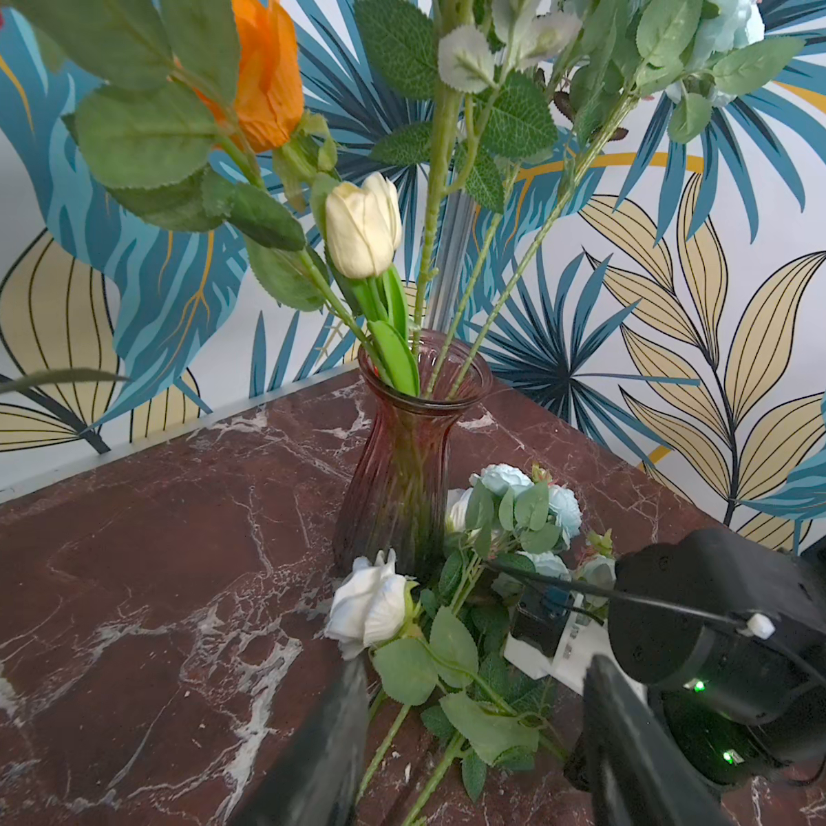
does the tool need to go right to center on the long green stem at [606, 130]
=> Yes
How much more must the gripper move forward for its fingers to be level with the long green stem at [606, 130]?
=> 0.320 m
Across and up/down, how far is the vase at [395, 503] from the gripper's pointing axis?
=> Left 0.064 m and down 0.142 m
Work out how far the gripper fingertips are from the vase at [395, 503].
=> 0.285 m
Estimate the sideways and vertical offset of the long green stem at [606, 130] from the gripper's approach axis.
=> Right 0.095 m and up 0.107 m
